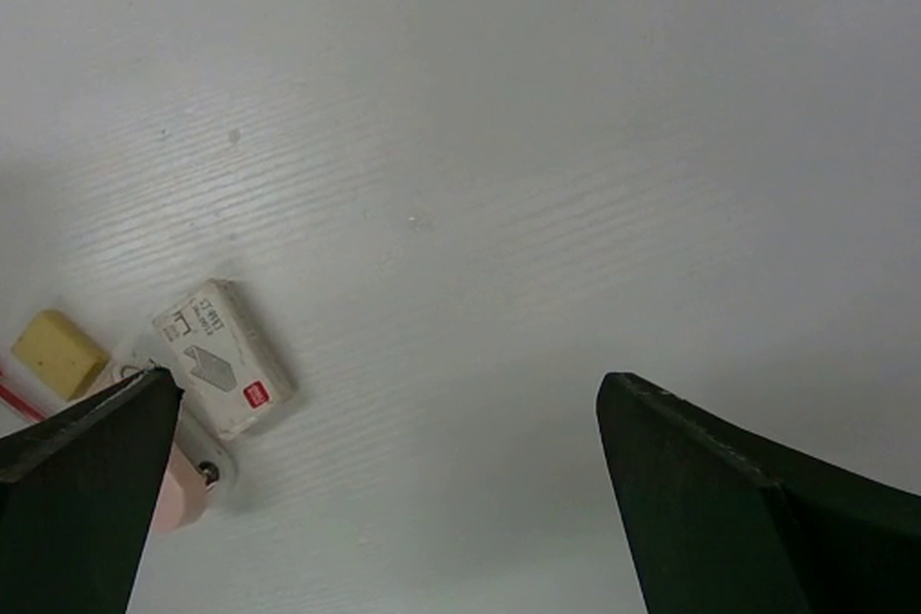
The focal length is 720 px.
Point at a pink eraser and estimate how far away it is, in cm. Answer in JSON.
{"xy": [180, 504], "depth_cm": 24.8}
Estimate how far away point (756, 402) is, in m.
0.256
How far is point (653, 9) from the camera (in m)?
0.259
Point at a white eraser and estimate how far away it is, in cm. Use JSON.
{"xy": [237, 382], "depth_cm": 26.9}
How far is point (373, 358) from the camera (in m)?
0.276
